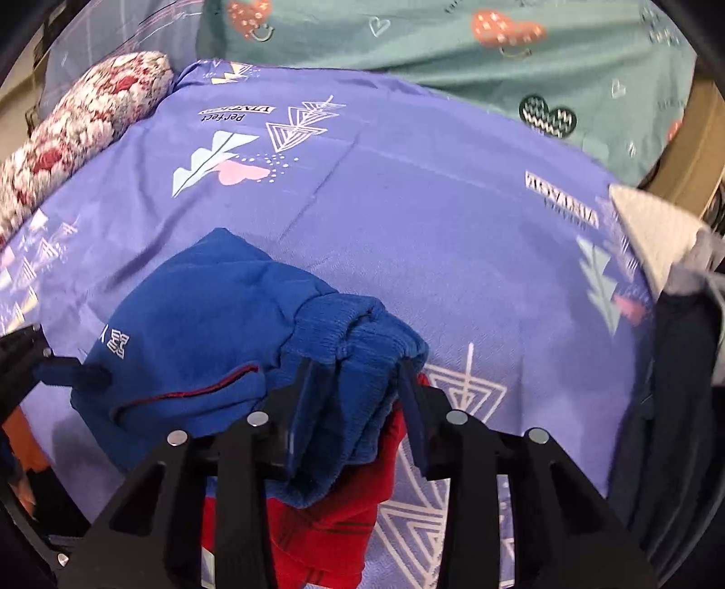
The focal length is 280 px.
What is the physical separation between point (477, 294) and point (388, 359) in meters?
0.163

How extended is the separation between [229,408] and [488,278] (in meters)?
0.251

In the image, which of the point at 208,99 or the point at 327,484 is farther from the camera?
the point at 208,99

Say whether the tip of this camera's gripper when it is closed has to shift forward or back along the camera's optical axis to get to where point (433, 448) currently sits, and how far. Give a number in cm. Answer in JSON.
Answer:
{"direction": "back", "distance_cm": 6.2}

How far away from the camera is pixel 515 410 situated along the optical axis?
185mm

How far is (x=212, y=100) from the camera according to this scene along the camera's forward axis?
430 mm

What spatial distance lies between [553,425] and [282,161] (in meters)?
0.429

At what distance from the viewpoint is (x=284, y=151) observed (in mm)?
350

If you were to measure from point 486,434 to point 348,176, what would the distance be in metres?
0.323

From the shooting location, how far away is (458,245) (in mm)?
280

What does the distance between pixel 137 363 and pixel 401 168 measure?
35.6 cm

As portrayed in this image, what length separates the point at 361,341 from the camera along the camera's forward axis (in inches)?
4.90

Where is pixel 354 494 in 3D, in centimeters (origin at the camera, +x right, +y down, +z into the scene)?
(-0.2, 8.9, 10.2)

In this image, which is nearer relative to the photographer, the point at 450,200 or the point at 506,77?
the point at 450,200

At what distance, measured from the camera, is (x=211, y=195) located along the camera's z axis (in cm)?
29.5

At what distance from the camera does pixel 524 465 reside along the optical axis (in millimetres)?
56

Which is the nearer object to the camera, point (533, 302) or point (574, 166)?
point (533, 302)

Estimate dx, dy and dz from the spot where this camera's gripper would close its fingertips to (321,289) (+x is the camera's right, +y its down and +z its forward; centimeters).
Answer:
(-2.2, -4.0, 2.2)

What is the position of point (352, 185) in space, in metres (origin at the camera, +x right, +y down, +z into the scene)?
(-0.008, -0.131, 0.315)

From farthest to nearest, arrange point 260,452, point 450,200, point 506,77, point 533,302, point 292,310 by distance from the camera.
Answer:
1. point 506,77
2. point 450,200
3. point 533,302
4. point 292,310
5. point 260,452

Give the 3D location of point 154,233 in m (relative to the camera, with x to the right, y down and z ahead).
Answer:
(-0.241, -0.074, 0.257)

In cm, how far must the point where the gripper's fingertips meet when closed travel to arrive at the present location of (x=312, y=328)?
3.1

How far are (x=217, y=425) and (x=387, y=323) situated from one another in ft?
0.328

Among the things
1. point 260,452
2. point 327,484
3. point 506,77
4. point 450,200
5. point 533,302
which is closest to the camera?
point 260,452

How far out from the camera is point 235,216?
0.277 meters

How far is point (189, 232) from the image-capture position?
10.28 inches

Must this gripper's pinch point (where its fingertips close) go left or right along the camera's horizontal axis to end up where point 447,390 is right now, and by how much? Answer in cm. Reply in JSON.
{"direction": "right", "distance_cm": 6.4}
